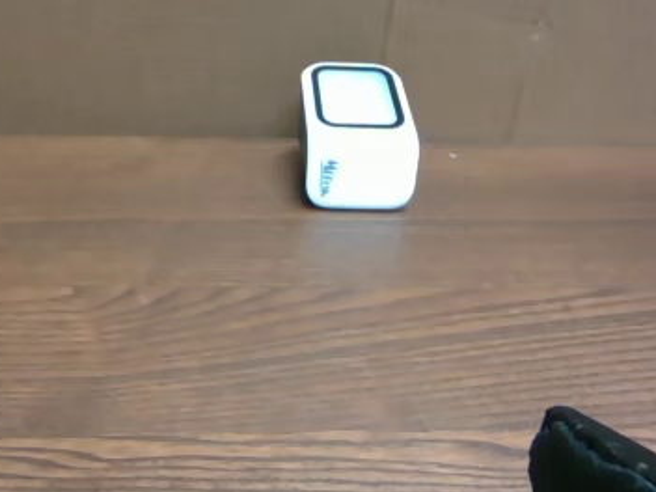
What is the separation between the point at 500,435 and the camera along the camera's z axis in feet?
1.077

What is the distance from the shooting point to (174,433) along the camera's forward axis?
29.9 centimetres

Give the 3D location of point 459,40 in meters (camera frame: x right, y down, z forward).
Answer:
(0.127, -0.202, 0.606)

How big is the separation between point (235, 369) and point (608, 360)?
22.2 centimetres

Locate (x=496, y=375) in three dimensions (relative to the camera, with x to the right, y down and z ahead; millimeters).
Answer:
(95, 74, 366)

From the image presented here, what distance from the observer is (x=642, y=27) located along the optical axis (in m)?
0.626

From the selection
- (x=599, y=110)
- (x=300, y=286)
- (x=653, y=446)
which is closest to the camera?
(x=653, y=446)

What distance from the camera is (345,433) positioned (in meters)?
0.315

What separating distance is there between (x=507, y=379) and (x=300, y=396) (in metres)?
0.120

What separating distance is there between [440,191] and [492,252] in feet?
0.319

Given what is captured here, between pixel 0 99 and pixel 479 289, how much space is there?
0.483 meters

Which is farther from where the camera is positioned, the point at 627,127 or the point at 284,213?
the point at 627,127

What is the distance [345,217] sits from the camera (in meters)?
0.500

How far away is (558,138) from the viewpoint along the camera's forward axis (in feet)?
2.232

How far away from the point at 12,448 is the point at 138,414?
2.45 inches

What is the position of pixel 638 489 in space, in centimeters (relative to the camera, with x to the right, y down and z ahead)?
(3.7, 2.9, 7.9)

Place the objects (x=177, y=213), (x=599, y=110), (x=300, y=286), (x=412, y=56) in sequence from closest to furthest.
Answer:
(x=300, y=286) < (x=177, y=213) < (x=412, y=56) < (x=599, y=110)

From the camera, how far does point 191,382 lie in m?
0.327

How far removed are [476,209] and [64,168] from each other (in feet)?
1.201

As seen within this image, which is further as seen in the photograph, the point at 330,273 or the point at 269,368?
the point at 330,273

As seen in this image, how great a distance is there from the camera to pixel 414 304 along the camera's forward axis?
41.3cm

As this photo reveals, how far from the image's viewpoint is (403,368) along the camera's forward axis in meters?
0.360
